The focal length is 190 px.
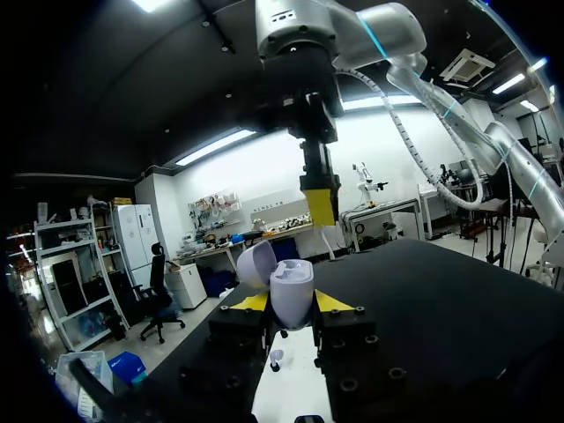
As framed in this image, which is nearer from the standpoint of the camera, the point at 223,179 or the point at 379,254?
the point at 379,254

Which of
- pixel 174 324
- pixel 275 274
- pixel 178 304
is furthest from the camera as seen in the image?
pixel 178 304

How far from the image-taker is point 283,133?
312.2cm

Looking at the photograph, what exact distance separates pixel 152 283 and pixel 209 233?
1702 mm

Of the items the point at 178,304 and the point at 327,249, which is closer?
the point at 178,304

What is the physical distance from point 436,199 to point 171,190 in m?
5.33

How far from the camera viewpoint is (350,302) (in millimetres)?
342

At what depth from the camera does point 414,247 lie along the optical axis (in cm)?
51.4

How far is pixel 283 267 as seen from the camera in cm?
11.2

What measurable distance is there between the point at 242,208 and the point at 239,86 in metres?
2.17

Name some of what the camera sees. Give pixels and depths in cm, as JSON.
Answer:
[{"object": "case", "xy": [291, 291], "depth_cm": 9.3}]

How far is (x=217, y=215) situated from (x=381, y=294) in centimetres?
338.2

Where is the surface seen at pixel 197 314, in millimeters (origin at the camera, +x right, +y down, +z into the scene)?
(-1311, 1247, 2037)

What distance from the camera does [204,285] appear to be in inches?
103.60

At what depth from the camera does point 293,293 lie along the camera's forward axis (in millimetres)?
94

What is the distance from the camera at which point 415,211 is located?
208.5 cm

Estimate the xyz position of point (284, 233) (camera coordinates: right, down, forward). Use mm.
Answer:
(-151, 158, 2580)

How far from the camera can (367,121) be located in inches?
112.06
